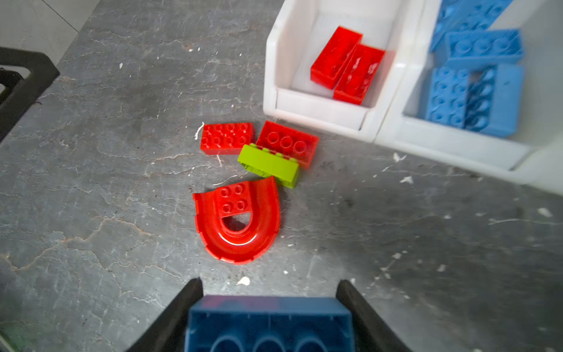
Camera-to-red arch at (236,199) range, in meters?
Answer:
about 0.216 m
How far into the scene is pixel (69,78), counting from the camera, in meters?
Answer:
about 0.352 m
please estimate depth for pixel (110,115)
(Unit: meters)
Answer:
about 0.310 m
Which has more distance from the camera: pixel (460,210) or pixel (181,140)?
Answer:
pixel (181,140)
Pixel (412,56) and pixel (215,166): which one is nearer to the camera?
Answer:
pixel (412,56)
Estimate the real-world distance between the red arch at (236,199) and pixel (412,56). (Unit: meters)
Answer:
about 0.195 m
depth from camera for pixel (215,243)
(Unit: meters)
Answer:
about 0.216 m
